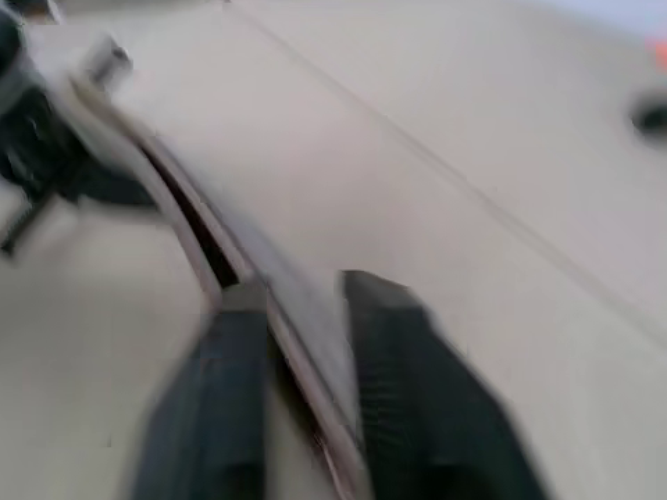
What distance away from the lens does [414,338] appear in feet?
0.250

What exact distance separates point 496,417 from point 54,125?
0.263m

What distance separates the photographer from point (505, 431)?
0.066m

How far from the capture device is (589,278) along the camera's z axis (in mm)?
323

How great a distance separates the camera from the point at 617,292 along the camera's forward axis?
1.030 feet

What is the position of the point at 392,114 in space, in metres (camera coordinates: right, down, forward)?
(0.051, -0.118, 0.484)

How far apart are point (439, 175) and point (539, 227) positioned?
82 millimetres

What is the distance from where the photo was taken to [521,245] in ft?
1.135

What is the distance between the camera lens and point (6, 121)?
0.242 metres

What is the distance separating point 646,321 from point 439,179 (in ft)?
0.533

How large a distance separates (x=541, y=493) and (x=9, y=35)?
265 millimetres

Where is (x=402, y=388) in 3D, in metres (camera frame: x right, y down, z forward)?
(0.008, 0.017, 0.069)

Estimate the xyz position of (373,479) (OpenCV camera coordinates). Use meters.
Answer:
(0.005, 0.028, 0.069)

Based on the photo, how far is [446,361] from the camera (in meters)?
0.073

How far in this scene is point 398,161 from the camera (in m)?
0.422

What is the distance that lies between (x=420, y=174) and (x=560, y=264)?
12.2 cm

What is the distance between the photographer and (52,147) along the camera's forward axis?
26.4 centimetres
